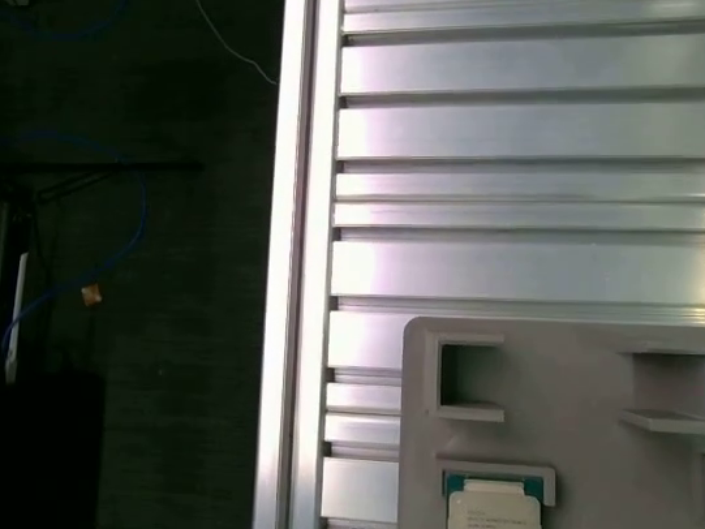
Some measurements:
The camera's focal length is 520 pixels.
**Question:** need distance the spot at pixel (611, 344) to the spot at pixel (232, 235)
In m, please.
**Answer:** 1.030 m.

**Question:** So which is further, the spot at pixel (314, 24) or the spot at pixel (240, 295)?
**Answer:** The spot at pixel (240, 295).

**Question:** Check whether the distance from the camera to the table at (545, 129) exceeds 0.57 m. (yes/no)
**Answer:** No.

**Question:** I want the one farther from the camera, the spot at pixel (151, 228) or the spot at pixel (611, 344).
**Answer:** The spot at pixel (151, 228).

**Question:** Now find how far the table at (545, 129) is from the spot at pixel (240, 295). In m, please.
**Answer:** 0.986 m.

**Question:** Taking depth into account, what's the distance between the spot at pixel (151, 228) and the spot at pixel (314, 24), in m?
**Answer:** 1.021 m.

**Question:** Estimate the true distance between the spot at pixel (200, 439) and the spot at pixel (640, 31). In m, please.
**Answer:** 1.143 m.

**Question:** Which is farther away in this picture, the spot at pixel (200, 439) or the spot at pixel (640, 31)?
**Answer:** The spot at pixel (200, 439).

